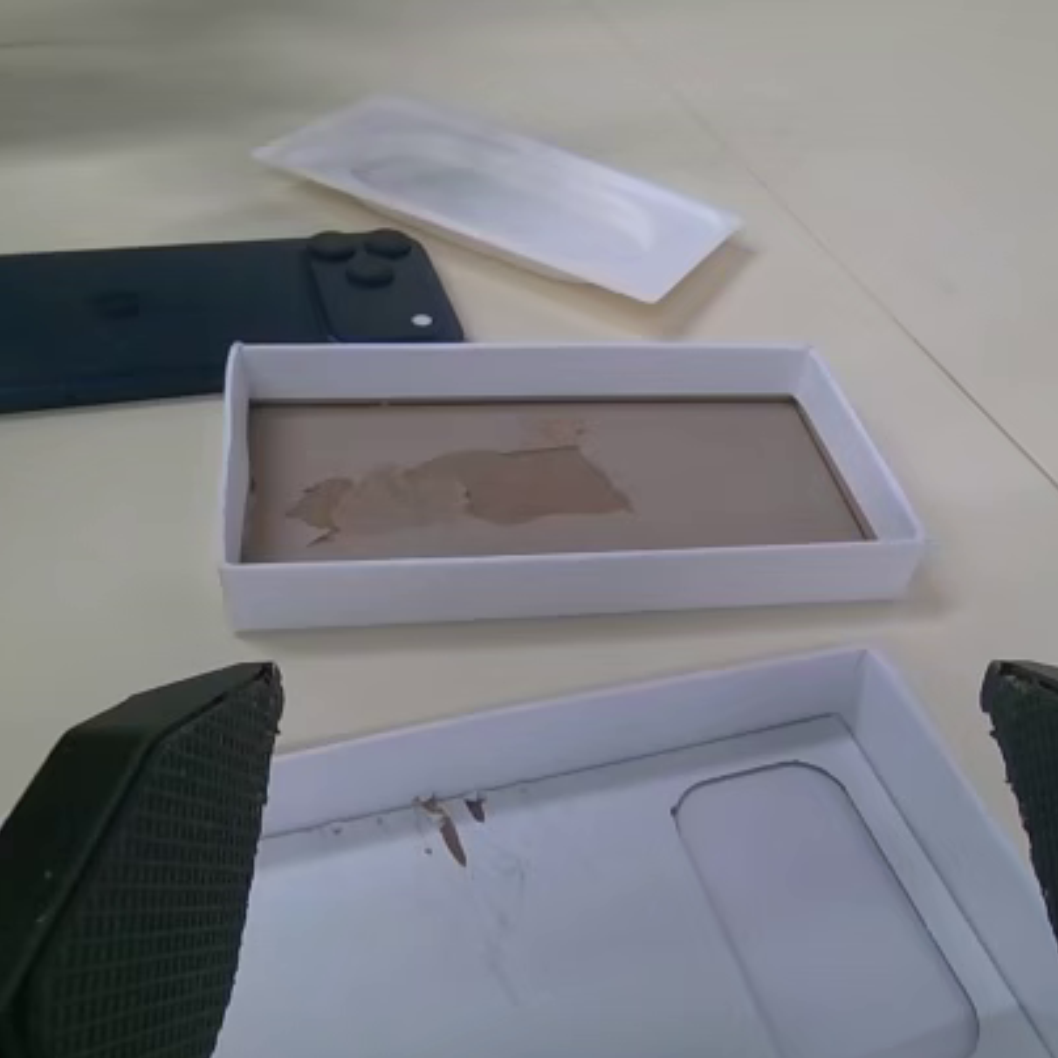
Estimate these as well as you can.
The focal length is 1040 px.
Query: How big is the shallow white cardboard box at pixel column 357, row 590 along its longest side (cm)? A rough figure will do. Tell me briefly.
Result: 18 cm or so.
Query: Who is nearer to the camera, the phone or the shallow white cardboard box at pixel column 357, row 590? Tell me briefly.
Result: The shallow white cardboard box, it seems.
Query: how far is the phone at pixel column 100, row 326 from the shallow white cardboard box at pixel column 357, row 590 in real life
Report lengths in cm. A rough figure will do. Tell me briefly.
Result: Roughly 14 cm.
